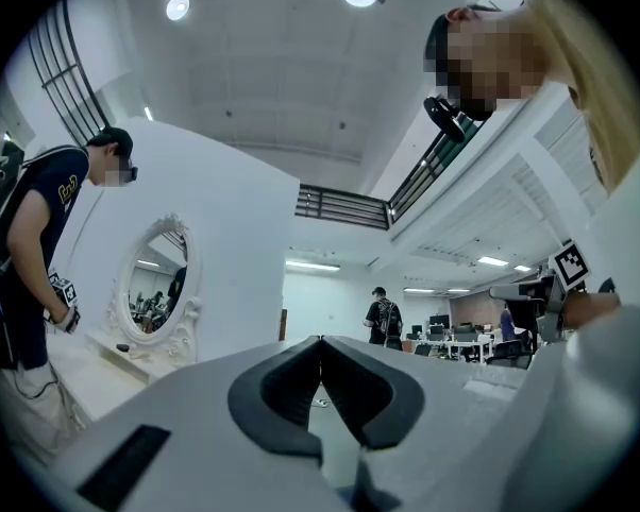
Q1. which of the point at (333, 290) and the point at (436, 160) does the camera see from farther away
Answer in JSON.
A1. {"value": "point at (333, 290)"}

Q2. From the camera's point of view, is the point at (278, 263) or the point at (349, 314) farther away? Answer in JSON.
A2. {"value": "point at (349, 314)"}

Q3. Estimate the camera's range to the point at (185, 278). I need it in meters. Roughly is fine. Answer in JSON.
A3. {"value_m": 0.6}

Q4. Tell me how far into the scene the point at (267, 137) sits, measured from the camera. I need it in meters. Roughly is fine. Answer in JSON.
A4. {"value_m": 4.5}

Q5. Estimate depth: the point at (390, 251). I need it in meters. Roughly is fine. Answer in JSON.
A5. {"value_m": 3.0}

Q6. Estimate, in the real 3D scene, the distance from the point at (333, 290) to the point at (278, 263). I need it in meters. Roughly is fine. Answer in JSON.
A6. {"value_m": 3.2}

